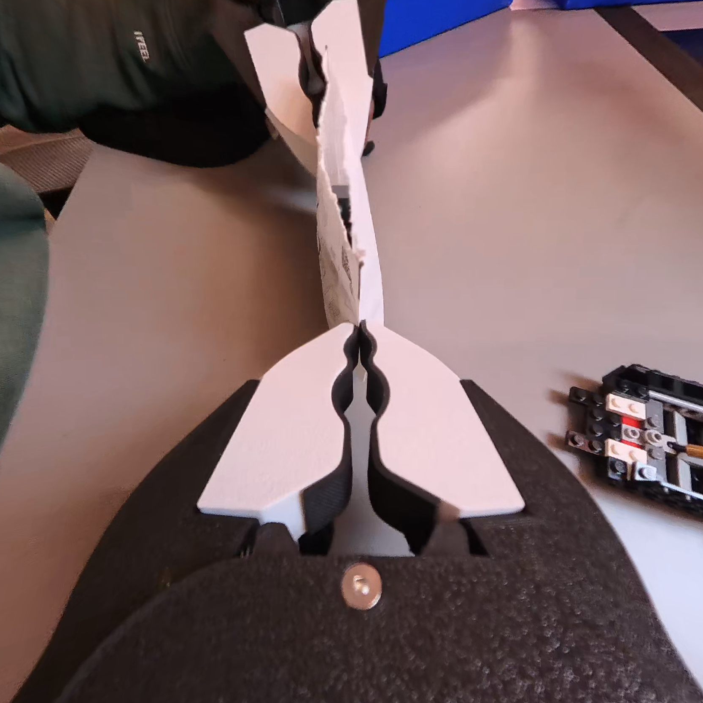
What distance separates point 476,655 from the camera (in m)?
0.04

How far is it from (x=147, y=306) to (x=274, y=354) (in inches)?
3.70

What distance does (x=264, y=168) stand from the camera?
0.944 ft

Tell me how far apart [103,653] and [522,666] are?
0.173 ft

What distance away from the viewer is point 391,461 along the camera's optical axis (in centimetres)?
7.2

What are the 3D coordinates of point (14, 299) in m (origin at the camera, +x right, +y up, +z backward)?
(-0.202, 0.032, -0.210)

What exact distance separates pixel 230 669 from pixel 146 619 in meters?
0.01

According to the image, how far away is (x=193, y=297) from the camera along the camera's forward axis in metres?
0.23

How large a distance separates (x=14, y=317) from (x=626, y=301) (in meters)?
0.37

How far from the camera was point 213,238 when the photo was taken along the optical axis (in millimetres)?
250

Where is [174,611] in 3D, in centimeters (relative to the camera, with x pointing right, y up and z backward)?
(-2.4, -3.6, -4.8)

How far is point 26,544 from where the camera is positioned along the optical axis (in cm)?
15.9

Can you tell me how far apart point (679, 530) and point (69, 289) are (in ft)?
1.20

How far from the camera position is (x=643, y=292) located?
0.21 meters

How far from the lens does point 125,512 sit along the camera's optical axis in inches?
2.55

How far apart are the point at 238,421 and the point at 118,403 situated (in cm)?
14.7

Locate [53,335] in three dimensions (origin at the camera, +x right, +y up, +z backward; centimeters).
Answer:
(-18.3, 1.0, -21.5)

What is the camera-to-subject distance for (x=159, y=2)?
0.775 ft
